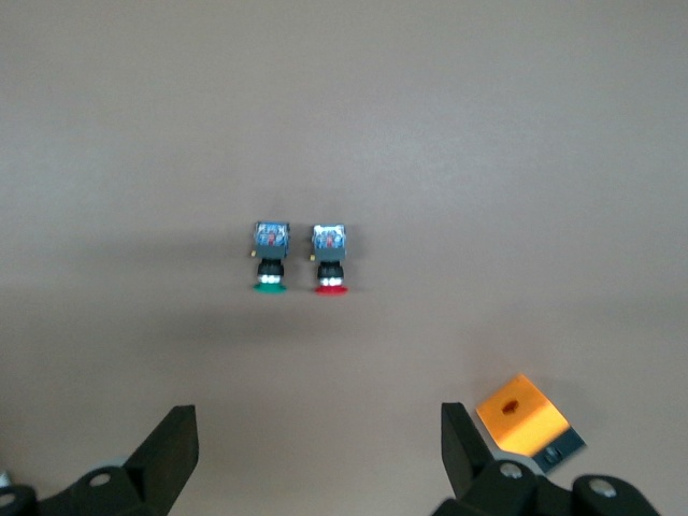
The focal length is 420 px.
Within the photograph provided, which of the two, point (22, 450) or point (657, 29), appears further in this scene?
point (22, 450)

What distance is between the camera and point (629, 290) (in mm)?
479

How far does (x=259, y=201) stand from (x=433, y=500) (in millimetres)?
427

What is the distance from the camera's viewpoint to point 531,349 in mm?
490

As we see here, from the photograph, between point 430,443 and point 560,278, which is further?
point 430,443

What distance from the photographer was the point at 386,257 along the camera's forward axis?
1.557ft

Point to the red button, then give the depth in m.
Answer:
[330,256], 0.449 m

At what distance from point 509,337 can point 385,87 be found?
1.039 ft

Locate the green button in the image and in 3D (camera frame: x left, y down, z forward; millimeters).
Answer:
(272, 256), at (80, -4, 450)

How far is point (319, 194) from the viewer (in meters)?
0.464

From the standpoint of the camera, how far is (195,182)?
46.2 centimetres

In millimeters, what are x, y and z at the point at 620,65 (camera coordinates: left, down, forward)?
(-294, -209, 442)

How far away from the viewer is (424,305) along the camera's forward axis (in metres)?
0.482

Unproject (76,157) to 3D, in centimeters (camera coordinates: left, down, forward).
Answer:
(30.0, -11.4, 45.8)

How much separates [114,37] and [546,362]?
60.7cm

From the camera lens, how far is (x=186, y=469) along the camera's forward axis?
0.452 ft

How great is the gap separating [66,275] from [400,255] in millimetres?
387

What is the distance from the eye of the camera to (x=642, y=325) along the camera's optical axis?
48.5 cm

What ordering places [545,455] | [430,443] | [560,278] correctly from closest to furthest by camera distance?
1. [545,455]
2. [560,278]
3. [430,443]
